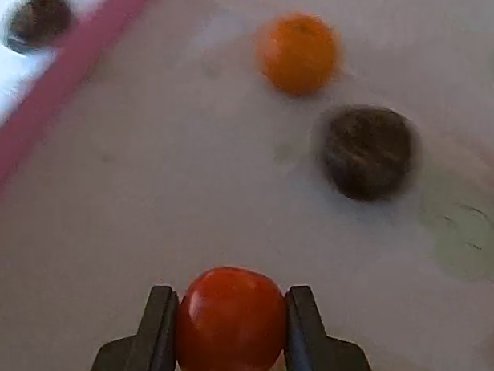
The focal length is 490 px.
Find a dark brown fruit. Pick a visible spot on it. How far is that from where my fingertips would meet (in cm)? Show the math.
Where the fingertips would meet: at (233, 304), depth ≈ 12.9 cm
Dark brown fruit: at (366, 149), depth ≈ 19.2 cm
Forward = object depth − fingertip depth = 19.2 − 12.9 = 6.3 cm
Right of the fingertips ≈ 5.4 cm
Down from the fingertips ≈ -4.4 cm
Distance = √(forward² + right² + down²) = √(6.3² + 5.4² + (-4.4)²) = 9.4 cm
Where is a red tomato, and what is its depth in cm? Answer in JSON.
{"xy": [232, 309], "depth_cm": 10.4}
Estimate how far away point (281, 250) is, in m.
0.200
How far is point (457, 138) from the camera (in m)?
0.214
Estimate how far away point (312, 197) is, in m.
0.210
